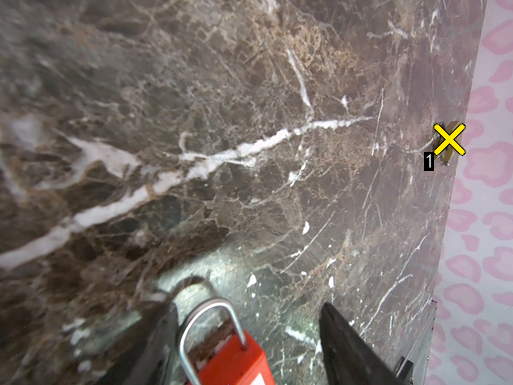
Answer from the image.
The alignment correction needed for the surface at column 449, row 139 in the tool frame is 31.2 cm right and 0.8 cm up.
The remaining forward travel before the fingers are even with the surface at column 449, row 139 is 26.1 cm.
